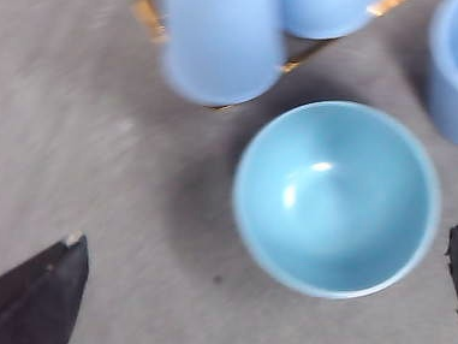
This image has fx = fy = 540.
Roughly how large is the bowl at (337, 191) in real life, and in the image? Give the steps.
Actual size ~ 12.1 cm
Opposite edges: (235, 199), (439, 199)
Size in the image = 439 - 235 = 204 px
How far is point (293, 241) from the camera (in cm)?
36.0
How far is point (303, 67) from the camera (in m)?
0.427
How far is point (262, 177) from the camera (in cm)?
35.6
